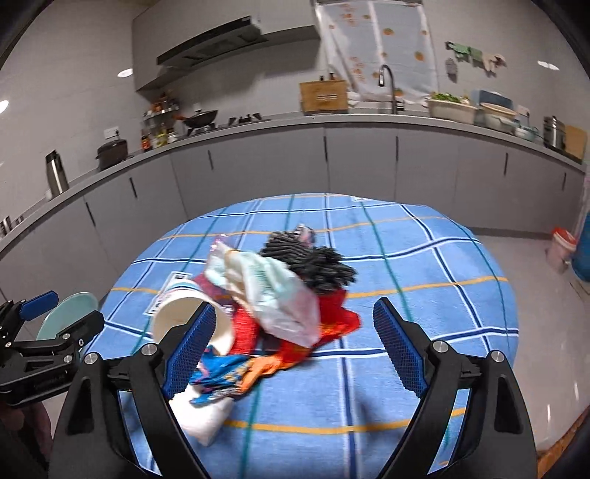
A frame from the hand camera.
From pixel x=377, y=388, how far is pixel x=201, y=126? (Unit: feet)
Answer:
6.6
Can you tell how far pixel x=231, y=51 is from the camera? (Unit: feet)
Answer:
4.7
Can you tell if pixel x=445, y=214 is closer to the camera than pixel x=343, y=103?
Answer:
Yep.
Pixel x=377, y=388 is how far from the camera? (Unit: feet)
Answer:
0.5
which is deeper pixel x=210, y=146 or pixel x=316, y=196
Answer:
pixel x=210, y=146
